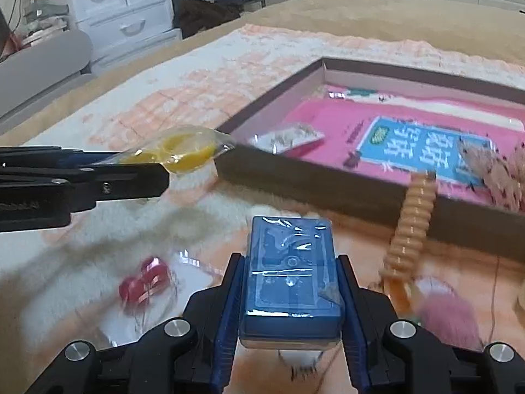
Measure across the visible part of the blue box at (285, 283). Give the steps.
True span ≈ 2.8 cm
Edges: (245, 280), (338, 287)
Span in the image = √((338 - 245)² + (287 - 280)²) = 93 px
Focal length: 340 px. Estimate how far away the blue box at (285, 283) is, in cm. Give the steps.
Depth = focal length × true span / span in the image = 340 × 2.8 / 93 = 10.2 cm
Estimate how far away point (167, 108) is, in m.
0.413
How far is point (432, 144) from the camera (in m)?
0.285
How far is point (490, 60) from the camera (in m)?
0.491
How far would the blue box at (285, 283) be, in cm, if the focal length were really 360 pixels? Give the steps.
Depth = focal length × true span / span in the image = 360 × 2.8 / 93 = 10.8 cm
